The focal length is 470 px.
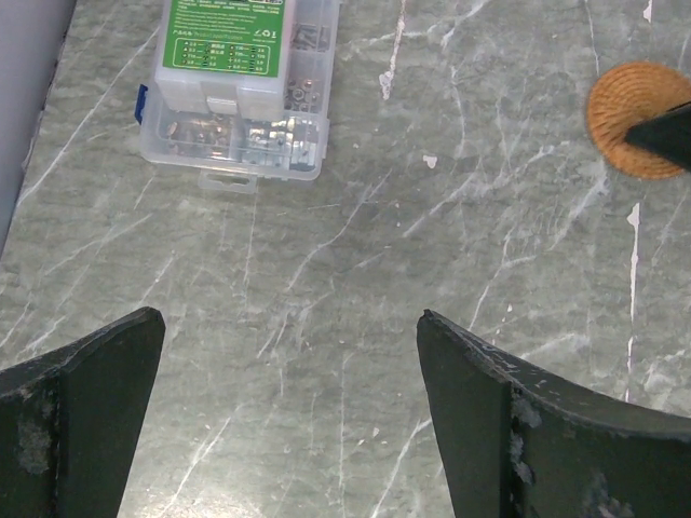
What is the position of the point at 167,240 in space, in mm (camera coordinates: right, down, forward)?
(-142, -15, 360)

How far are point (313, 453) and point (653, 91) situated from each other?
419mm

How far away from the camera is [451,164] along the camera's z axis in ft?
1.308

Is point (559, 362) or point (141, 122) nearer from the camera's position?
point (141, 122)

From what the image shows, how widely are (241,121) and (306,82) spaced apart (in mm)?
59

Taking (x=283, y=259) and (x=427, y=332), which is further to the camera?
(x=283, y=259)

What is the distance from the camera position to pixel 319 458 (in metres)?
0.346

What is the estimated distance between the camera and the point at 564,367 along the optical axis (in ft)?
1.248

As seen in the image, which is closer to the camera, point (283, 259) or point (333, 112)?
point (283, 259)

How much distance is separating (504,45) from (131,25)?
0.328 meters

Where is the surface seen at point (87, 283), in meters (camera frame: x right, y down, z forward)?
(-0.201, 0.019, 0.347)

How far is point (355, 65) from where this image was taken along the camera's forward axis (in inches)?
15.93

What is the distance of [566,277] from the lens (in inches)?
15.49

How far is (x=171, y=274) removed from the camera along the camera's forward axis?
356 mm

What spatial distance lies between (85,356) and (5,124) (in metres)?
0.362

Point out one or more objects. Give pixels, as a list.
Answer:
- clear plastic parts box [240,85]

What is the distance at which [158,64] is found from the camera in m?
0.294

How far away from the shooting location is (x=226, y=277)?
36.1 cm
